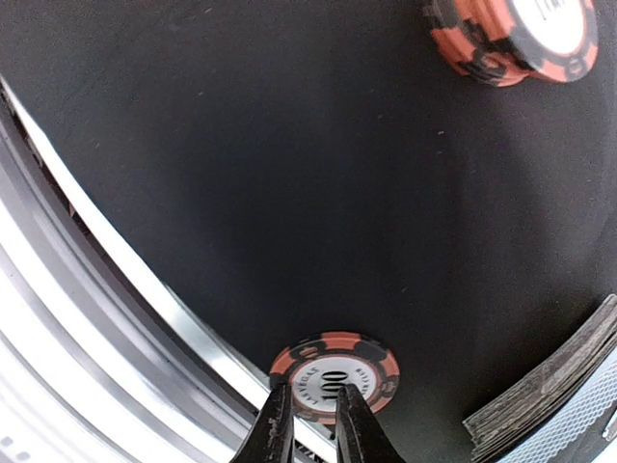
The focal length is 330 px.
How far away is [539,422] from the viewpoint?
0.084 meters

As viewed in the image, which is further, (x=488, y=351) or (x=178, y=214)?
(x=488, y=351)

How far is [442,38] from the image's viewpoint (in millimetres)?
66

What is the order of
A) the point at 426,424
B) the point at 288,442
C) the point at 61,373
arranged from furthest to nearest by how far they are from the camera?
the point at 426,424 → the point at 61,373 → the point at 288,442

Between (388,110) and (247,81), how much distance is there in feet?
0.113

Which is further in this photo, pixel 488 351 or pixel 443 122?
pixel 488 351

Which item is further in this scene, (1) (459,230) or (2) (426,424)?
(2) (426,424)

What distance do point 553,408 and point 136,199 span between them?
0.150 m

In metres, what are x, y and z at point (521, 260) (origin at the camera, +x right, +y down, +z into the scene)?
(0.069, 0.010, 0.092)

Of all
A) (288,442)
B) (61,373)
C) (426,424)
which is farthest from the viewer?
(426,424)

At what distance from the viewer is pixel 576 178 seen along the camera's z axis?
0.288ft

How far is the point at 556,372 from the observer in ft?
0.300

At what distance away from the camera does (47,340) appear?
3.13 inches

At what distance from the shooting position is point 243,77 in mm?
69

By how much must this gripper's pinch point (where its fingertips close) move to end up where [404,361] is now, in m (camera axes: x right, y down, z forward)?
(0.028, -0.011, 0.001)

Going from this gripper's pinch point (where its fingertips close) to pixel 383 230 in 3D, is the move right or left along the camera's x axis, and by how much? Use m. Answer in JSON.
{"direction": "right", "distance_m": 0.017}

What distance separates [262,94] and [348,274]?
0.163 ft

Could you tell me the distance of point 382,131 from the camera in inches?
3.01

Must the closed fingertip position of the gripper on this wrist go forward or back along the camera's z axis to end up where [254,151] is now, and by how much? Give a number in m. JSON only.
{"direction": "back", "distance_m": 0.019}

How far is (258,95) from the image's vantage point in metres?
0.071

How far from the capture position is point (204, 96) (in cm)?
6.9

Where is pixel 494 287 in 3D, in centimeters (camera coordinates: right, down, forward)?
(5.9, 1.9, 9.3)

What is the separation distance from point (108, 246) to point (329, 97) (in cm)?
6.7

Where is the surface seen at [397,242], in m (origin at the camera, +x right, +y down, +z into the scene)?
(0.023, 0.003, 0.084)

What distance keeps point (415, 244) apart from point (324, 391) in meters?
0.051

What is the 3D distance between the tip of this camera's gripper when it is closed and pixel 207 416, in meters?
0.037

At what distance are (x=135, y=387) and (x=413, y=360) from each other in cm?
9.0
